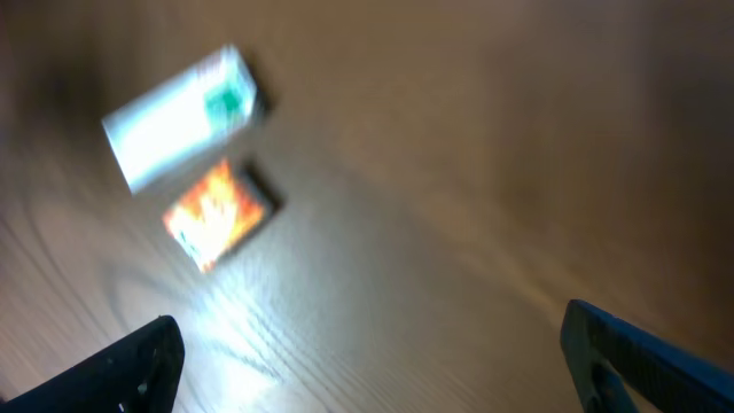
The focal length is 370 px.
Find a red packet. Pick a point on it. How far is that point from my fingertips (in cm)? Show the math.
Where the fingertips would meet: at (362, 341), depth ≈ 9.5 cm
Red packet: at (220, 211), depth ≈ 28.5 cm
Forward = object depth - fingertip depth = 28.5 - 9.5 = 19.0 cm
Right of the fingertips ≈ -10.9 cm
Down from the fingertips ≈ -3.0 cm
Straight-line distance = √(forward² + right² + down²) = √(19.0² + (-10.9)² + (-3.0)²) = 22.1 cm
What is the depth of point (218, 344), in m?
0.318
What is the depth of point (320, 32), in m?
0.301
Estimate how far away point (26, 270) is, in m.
0.339
